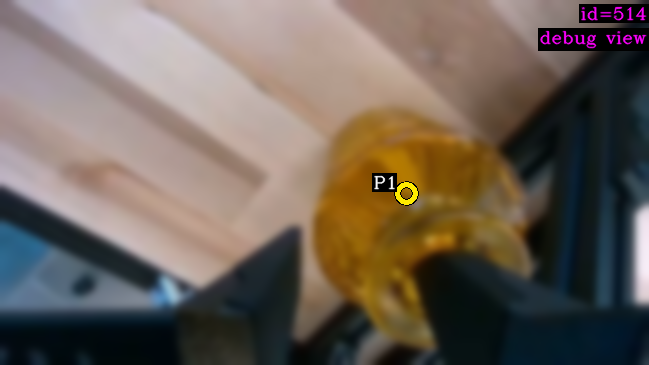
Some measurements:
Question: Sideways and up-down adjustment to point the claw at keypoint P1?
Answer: 1.1 centimetres right, then 1.9 centimetres up

